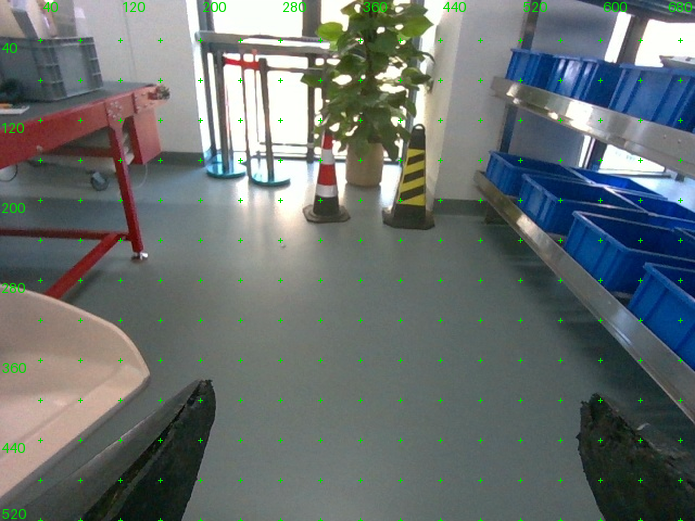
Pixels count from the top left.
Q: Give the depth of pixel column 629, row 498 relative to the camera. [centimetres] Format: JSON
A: {"estimate_cm": 8}
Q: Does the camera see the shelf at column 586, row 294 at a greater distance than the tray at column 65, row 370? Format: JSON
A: {"estimate": true}
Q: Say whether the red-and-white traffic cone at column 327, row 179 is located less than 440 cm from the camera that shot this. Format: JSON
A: {"estimate": true}
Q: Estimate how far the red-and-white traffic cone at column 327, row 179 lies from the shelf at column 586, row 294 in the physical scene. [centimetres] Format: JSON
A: {"estimate_cm": 171}
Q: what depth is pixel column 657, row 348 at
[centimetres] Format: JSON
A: {"estimate_cm": 130}
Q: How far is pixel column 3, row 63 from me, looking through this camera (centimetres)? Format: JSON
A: {"estimate_cm": 168}
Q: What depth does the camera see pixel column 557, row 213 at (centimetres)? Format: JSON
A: {"estimate_cm": 196}
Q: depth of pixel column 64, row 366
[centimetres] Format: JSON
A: {"estimate_cm": 28}
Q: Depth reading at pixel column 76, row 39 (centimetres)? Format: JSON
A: {"estimate_cm": 186}
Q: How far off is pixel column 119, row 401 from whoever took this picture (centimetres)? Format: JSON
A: {"estimate_cm": 26}
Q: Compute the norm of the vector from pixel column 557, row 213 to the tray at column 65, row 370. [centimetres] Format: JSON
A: {"estimate_cm": 203}
